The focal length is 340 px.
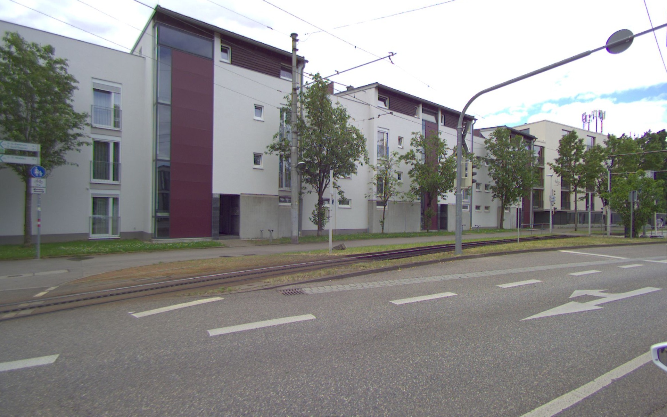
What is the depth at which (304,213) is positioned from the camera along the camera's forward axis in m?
22.8

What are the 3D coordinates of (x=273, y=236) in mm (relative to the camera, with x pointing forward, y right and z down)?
(20012, -3628, 1452)

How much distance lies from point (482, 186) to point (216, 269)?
34.3 m

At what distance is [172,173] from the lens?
1725 cm

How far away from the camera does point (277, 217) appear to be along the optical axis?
68.5ft

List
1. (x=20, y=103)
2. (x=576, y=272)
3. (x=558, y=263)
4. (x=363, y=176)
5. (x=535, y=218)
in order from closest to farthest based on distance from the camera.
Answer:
(x=576, y=272) < (x=558, y=263) < (x=20, y=103) < (x=363, y=176) < (x=535, y=218)

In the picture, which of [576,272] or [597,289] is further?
[576,272]

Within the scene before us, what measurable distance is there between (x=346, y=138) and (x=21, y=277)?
13.8m

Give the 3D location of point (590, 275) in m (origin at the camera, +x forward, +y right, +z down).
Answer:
(8.42, 6.27, 1.52)

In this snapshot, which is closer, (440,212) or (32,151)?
(32,151)

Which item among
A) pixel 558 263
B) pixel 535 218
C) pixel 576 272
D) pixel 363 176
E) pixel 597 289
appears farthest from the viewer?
pixel 535 218

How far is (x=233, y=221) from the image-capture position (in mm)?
19611

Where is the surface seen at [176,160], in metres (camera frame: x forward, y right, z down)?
(17.39, -8.13, -2.48)

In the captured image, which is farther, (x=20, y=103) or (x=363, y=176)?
(x=363, y=176)

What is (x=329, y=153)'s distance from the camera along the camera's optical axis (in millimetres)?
19815

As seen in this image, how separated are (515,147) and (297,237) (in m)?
24.7

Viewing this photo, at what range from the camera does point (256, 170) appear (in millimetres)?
20034

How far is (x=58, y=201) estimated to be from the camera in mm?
16446

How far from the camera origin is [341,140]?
18.1 metres

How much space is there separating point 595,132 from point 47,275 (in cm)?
6446

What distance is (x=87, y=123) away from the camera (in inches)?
670

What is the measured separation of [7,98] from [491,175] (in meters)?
34.9

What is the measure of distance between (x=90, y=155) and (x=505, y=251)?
1984 cm
